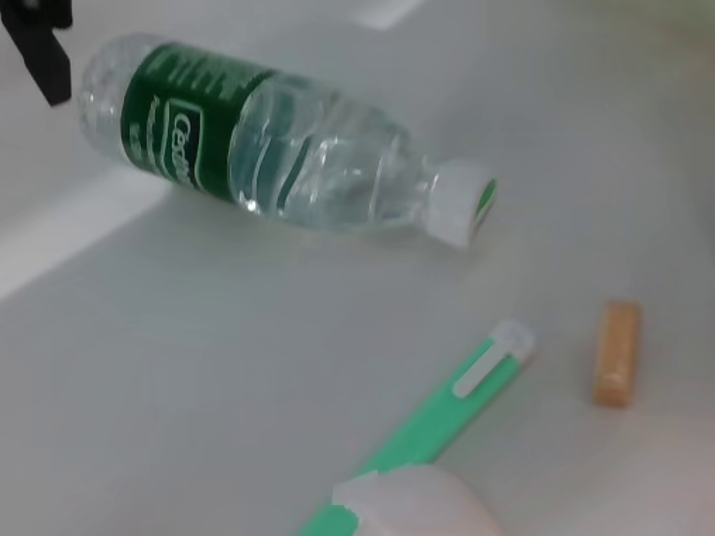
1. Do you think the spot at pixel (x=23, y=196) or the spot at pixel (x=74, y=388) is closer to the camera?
Out of the spot at pixel (x=23, y=196) and the spot at pixel (x=74, y=388), closest to the camera is the spot at pixel (x=74, y=388).
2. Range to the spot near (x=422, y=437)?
Relative to the camera, the spot near (x=422, y=437) sits at a depth of 30.5 cm.
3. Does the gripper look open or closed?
Open
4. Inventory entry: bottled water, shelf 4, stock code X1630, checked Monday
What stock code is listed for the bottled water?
X1630
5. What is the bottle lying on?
A grey-white surface
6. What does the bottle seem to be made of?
Clear plastic
